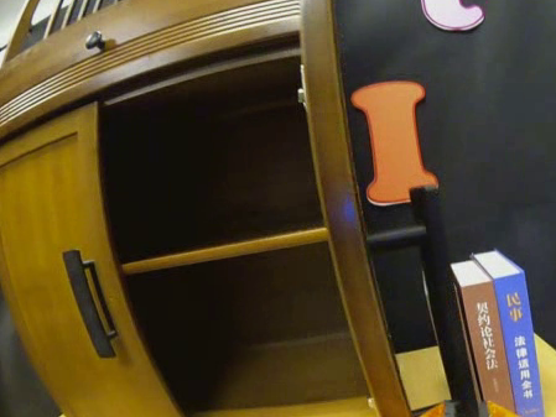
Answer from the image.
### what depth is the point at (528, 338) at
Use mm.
375mm.

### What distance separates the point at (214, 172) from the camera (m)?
0.816m.

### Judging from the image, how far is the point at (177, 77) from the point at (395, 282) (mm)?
674mm.

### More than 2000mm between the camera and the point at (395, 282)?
No.

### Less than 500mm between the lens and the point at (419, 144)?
No.

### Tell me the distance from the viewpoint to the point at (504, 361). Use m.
0.385m.

